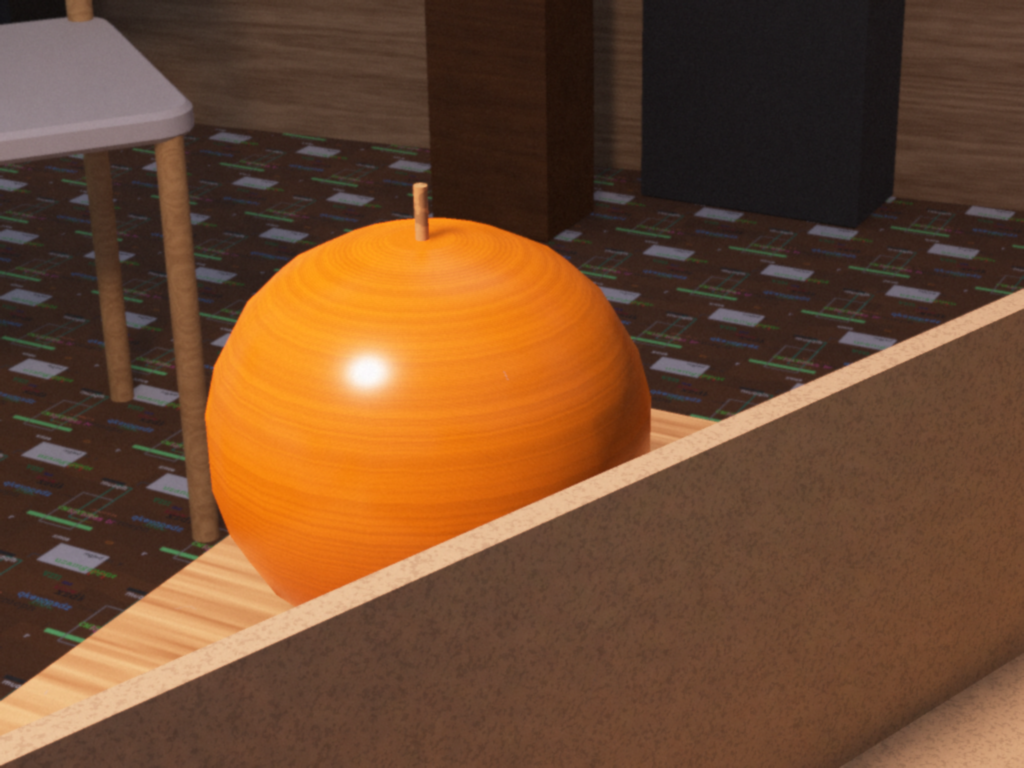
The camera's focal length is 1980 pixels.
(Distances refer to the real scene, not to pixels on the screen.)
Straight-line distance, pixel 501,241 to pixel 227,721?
approx 14.5 cm

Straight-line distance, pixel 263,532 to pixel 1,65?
approx 176.6 cm

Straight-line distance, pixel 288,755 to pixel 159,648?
approx 13.9 cm

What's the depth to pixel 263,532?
About 35.0 cm.

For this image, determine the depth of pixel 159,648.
I'd say 38.0 cm.

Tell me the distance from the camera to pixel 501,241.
I'd estimate 36.3 cm.

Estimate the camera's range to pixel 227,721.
Approximately 23.8 cm.

